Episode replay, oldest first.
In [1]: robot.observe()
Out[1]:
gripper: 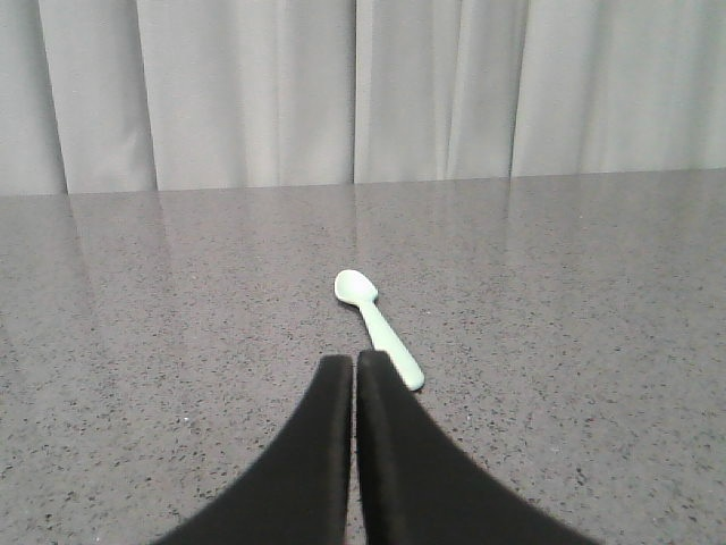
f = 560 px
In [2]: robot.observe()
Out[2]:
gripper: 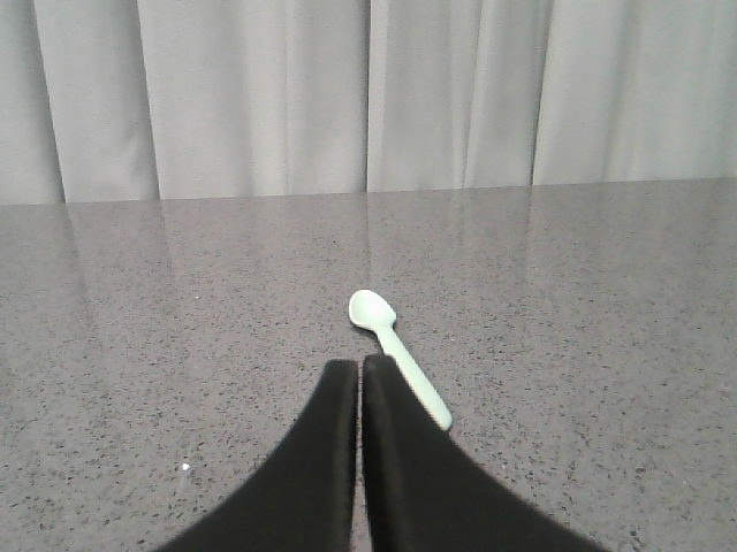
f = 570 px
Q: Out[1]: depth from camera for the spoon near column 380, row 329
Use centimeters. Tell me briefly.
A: The depth is 38 cm.
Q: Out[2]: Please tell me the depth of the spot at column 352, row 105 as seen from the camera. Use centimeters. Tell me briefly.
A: The camera is 74 cm from the spot at column 352, row 105.
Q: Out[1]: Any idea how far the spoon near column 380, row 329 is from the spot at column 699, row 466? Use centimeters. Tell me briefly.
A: Straight line: 19 cm.
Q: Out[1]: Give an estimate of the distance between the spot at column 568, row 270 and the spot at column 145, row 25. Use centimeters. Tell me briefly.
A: About 58 cm, straight-line.
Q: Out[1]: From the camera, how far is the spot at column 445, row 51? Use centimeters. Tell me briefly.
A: That's 77 cm.
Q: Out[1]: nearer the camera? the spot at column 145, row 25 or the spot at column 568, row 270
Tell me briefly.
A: the spot at column 568, row 270
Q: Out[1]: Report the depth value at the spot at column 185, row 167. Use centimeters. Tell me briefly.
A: About 78 cm from the camera.
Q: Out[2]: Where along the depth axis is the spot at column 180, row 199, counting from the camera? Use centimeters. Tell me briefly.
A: Close to 76 cm.
